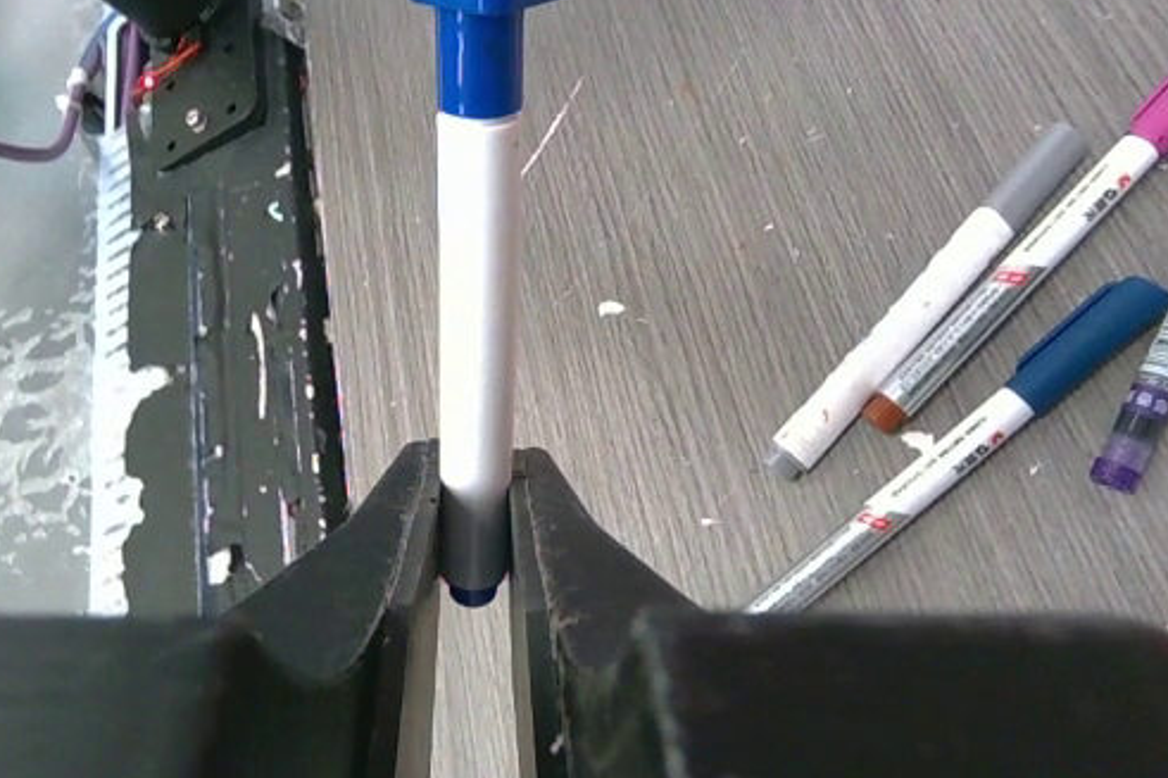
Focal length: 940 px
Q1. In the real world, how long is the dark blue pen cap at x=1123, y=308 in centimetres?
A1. 4.1 cm.

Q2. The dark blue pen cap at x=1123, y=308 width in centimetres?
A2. 1.4 cm.

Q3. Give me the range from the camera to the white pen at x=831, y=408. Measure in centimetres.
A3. 25.8 cm.

